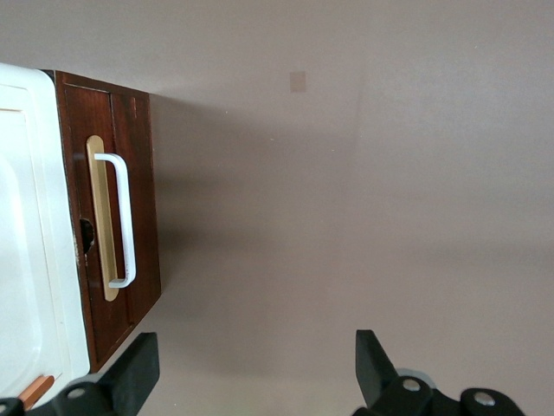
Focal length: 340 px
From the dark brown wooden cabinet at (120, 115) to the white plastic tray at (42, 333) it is 27 centimeters.
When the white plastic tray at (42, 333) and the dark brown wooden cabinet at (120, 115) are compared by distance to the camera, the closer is the white plastic tray.
